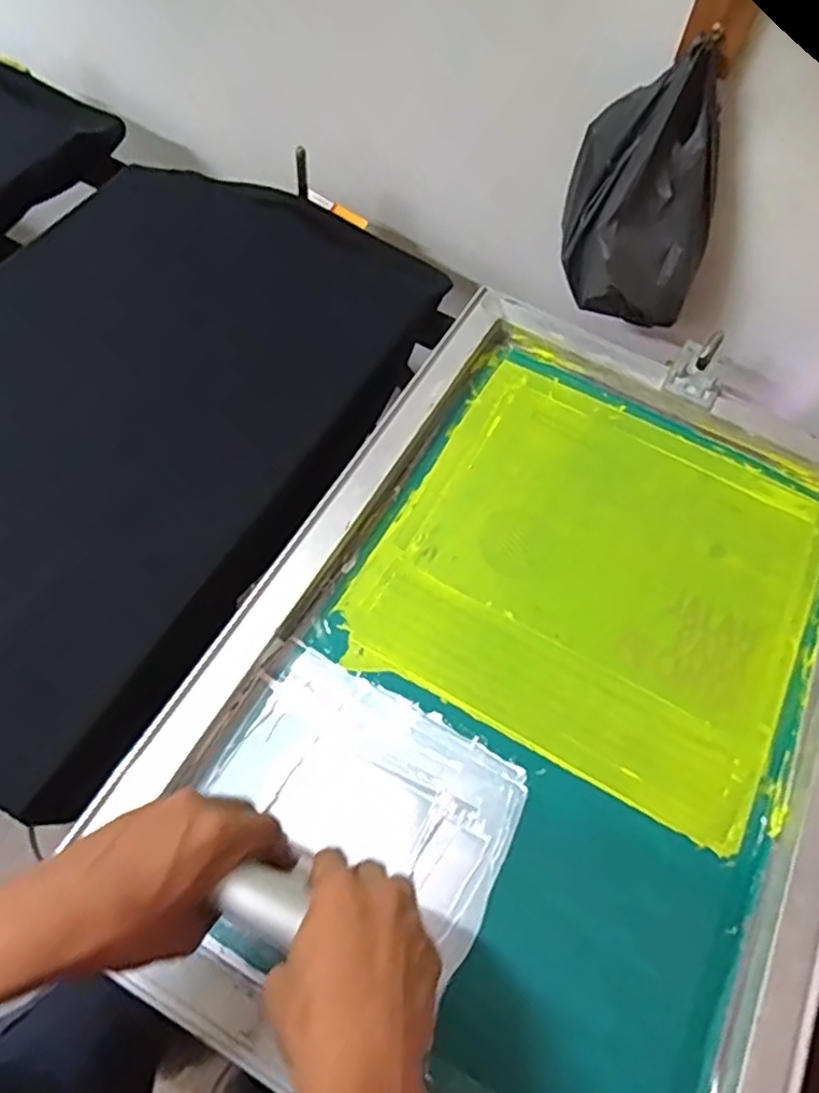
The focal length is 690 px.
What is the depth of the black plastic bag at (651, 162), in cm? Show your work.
Endpoints: (700, 35), (647, 327)
Physical size ≈ 28.1 cm
Size in pixels = √((700 - 647)² + (327 - 35)²) = 297 px
Depth = focal length · physical size / size in pixels = 690 · 28.1 / 297 = 65.3 cm
